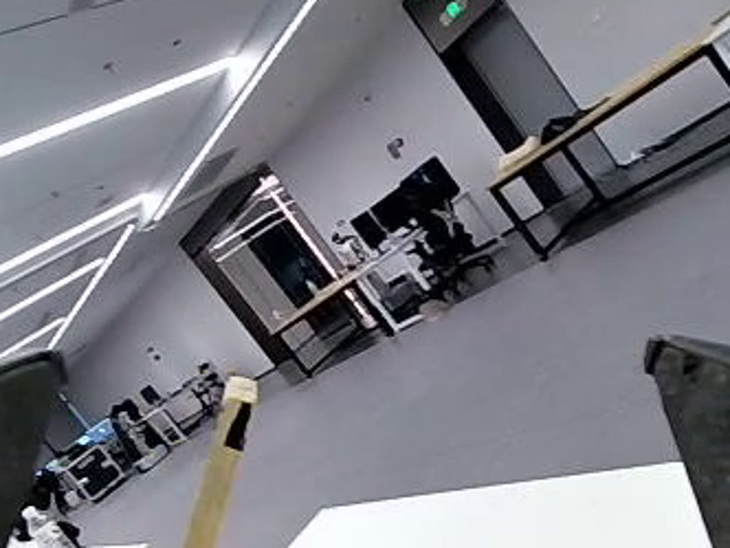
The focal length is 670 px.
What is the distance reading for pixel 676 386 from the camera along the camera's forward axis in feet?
0.296

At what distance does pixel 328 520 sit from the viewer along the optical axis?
34.76 inches

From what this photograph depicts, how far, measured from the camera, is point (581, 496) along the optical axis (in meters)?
0.549

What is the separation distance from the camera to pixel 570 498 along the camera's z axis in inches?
21.86
